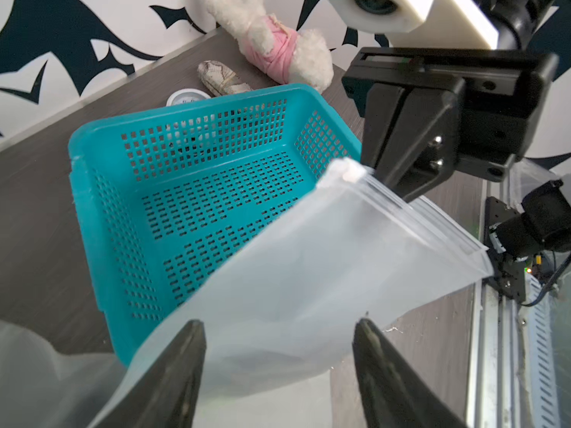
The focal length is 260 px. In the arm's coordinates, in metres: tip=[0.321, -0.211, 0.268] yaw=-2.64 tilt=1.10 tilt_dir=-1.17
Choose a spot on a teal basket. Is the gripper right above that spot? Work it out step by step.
Teal basket: at (184, 175)
Going straight down, the gripper lands at: (231, 368)
Gap right in the picture: about -0.097 m
Gap up in the picture: about 0.238 m
Picture right, in the arm's axes = (cos(yaw), sin(yaw)) = (cos(-2.64), sin(-2.64)) = (-0.877, -0.481)
Picture up, in the arm's axes = (-sin(yaw), cos(yaw)) = (0.481, -0.877)
Move = gap right * picture right + gap up * picture up = -0.097 * (-0.877, -0.481) + 0.238 * (0.481, -0.877) = (0.200, -0.162) m
New position = tip + move = (0.321, -0.211) + (0.200, -0.162) = (0.521, -0.373) m
Distance to move = sqrt(0.200^2 + (-0.162)^2) = 0.257 m
Lined up (within 0.02 m)? 0.257 >= 0.02, so no
